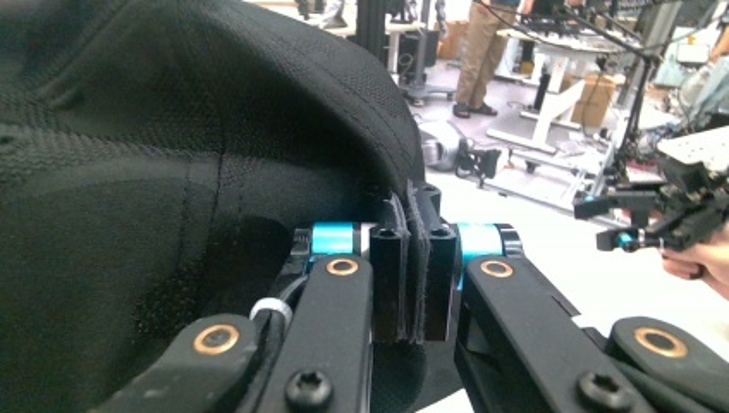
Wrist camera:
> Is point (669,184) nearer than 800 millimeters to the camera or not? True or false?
true
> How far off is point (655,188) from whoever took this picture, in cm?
43
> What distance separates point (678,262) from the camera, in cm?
41
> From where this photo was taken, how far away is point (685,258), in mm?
402
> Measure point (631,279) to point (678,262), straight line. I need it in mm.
106
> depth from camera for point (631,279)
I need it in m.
0.51
